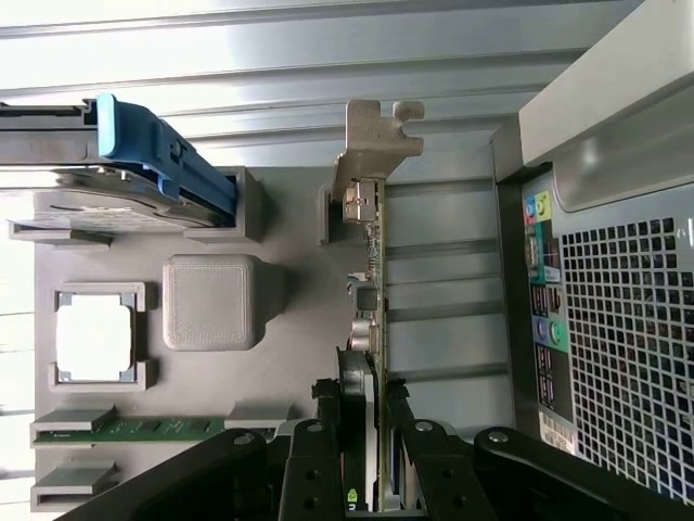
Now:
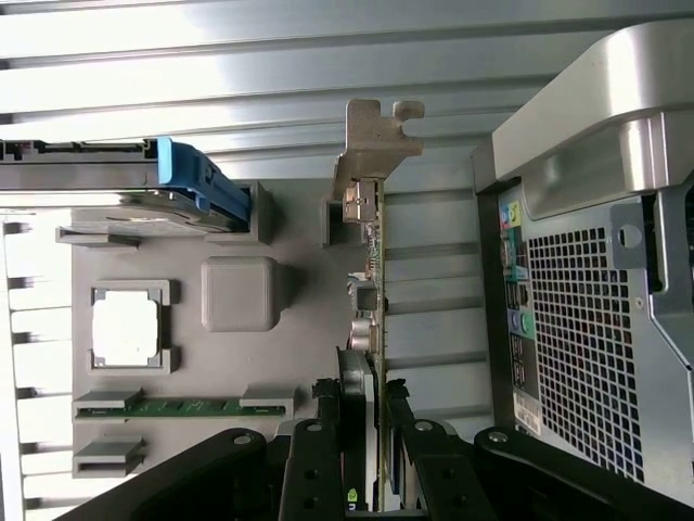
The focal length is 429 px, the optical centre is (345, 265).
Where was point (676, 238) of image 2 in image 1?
out of view
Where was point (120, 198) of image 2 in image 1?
[58, 177]
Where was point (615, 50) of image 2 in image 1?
out of view
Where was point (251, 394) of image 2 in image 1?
[237, 413]
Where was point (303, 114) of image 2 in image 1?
[298, 94]
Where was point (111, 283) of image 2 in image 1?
[78, 286]
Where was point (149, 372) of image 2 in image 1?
[121, 388]
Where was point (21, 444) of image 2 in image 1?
out of view
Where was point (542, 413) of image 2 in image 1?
[578, 438]
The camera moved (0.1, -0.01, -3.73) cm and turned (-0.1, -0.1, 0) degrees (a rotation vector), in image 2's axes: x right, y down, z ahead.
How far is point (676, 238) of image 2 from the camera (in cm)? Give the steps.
Same point in image 1: out of view, so can't triangulate
Depth ≈ 15.8 cm
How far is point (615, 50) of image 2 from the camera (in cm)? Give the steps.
Same point in image 1: out of view, so can't triangulate
Depth ≈ 14.9 cm
